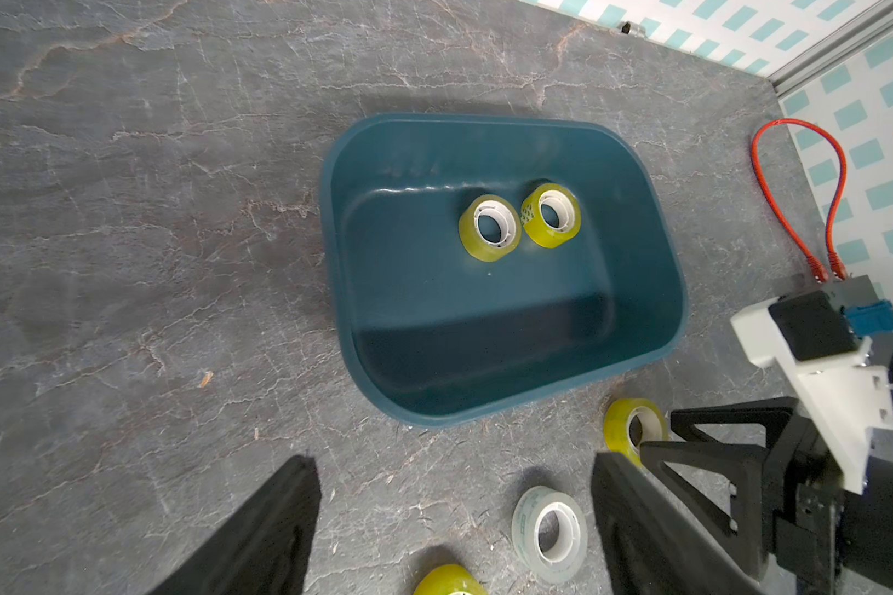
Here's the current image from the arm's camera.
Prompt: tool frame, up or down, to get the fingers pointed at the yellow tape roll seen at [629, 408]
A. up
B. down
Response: B. down

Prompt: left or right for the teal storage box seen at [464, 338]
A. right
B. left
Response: A. right

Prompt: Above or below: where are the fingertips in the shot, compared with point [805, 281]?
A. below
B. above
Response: A. below

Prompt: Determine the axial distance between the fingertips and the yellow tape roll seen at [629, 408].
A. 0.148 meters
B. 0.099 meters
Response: A. 0.148 meters

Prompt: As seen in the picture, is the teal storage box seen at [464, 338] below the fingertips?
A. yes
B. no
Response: B. no

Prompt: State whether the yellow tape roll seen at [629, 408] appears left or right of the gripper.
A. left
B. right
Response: B. right

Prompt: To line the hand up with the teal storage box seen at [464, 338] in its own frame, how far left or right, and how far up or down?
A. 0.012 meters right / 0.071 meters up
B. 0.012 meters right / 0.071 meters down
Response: B. 0.012 meters right / 0.071 meters down

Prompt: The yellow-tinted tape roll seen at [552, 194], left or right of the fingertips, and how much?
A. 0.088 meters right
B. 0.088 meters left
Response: A. 0.088 meters right

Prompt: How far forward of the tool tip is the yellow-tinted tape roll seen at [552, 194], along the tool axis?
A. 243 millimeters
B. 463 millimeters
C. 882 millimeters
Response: A. 243 millimeters

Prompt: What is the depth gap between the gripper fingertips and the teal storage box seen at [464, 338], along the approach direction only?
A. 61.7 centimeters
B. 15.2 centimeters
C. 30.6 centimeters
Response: B. 15.2 centimeters

